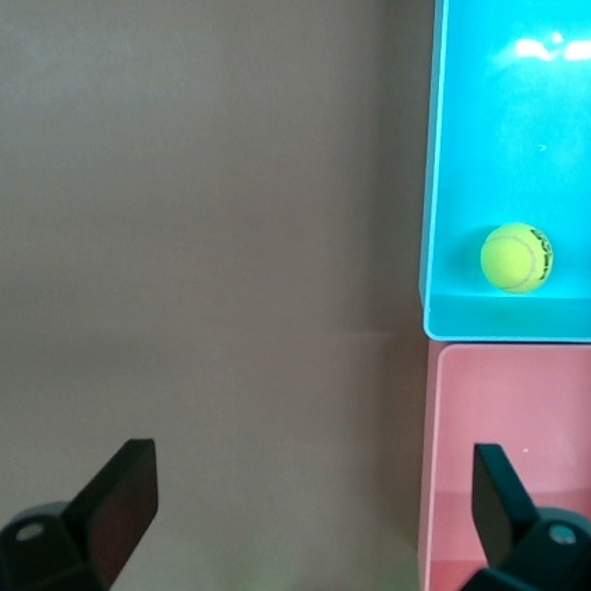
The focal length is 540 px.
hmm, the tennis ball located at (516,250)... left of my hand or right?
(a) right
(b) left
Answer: a
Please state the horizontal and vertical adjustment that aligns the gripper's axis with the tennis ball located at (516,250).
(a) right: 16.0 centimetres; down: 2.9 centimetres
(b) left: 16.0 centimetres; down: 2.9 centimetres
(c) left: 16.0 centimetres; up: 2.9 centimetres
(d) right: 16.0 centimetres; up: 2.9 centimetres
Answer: d
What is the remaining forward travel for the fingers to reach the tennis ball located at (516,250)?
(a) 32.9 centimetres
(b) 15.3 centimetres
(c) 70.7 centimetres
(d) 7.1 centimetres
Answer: a
